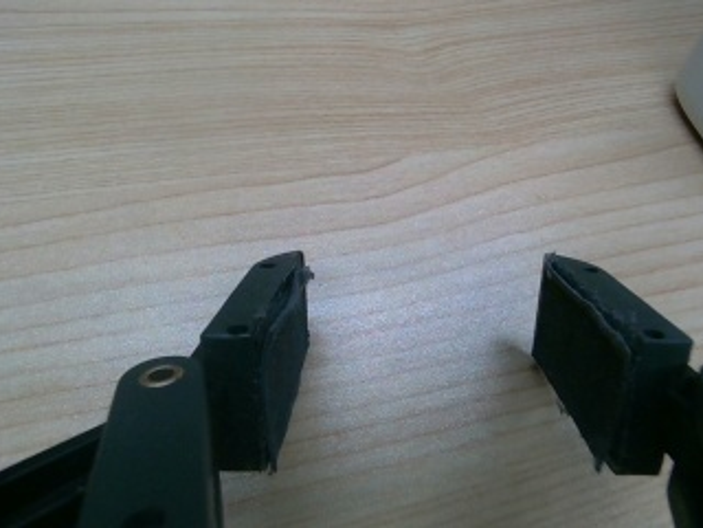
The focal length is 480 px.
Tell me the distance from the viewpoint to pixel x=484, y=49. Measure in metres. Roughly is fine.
Approximately 0.17 m.
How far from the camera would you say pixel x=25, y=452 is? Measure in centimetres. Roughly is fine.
I'd say 10 cm.
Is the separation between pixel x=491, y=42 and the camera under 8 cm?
nope
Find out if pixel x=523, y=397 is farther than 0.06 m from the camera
yep
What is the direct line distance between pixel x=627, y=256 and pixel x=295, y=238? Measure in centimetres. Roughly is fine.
Straight line: 9 cm.
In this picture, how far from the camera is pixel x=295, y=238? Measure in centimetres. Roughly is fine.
I'd estimate 12 cm.
